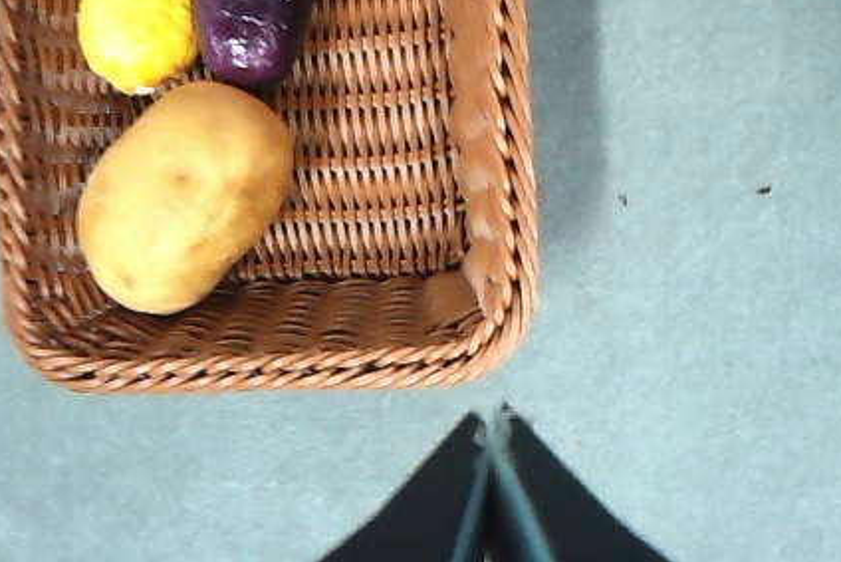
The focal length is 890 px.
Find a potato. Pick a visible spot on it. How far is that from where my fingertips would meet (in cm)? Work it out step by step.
Where the fingertips would meet: pixel (500, 432), depth ≈ 13.4 cm
Potato: pixel (189, 187), depth ≈ 30.0 cm
Ahead = object depth − fingertip depth = 30.0 − 13.4 = 16.6 cm
Right of the fingertips ≈ -10.4 cm
Down from the fingertips ≈ -5.0 cm
Total distance = √(ahead² + right² + down²) = √(16.6² + (-10.4)² + (-5.0)²) = 20.2 cm
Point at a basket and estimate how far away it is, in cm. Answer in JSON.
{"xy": [391, 277], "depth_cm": 35.9}
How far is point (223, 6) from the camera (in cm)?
31.0
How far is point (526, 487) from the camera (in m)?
0.103
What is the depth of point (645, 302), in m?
0.354
